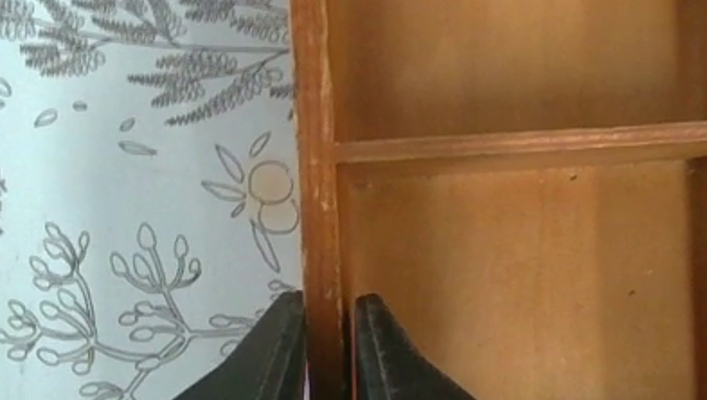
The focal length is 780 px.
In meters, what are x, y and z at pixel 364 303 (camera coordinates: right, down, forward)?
(0.002, 0.018, 0.132)

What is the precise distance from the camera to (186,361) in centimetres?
18.7

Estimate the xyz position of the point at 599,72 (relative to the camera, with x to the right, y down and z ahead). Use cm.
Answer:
(5.4, -2.8, 17.1)

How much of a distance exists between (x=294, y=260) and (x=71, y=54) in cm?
7.5

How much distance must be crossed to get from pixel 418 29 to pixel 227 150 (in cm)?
5.3

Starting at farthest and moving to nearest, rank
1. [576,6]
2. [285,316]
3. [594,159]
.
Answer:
[576,6] > [594,159] > [285,316]

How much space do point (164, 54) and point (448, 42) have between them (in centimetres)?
6.9

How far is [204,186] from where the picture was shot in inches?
7.35

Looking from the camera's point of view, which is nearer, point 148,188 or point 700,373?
point 700,373

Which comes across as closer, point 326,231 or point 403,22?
point 326,231

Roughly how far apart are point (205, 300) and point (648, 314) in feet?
0.331

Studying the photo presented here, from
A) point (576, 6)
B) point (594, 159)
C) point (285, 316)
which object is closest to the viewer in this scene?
point (285, 316)

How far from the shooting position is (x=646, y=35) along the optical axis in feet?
0.559

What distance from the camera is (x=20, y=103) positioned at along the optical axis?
0.190m

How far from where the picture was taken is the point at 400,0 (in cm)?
17.6

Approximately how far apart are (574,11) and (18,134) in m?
0.136

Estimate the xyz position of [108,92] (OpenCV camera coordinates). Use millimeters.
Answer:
(-60, -26, 189)

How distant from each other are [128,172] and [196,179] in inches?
0.67

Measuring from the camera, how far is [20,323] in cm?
18.9

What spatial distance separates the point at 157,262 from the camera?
0.614 feet

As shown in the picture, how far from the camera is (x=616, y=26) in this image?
171mm

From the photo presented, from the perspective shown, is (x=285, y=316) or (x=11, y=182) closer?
(x=285, y=316)

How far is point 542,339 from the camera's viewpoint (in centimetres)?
16.5
